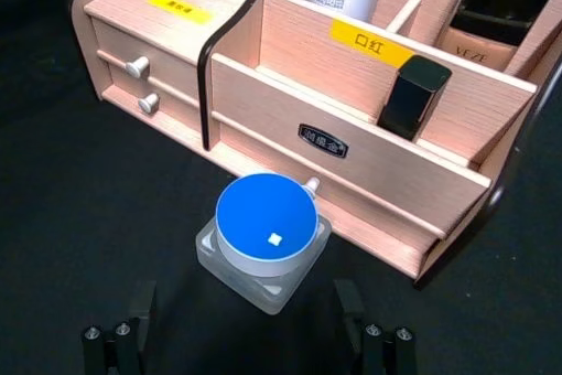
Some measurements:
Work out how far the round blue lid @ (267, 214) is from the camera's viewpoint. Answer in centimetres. That's 22.7cm.
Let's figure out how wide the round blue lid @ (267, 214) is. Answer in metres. Roughly 0.053m.
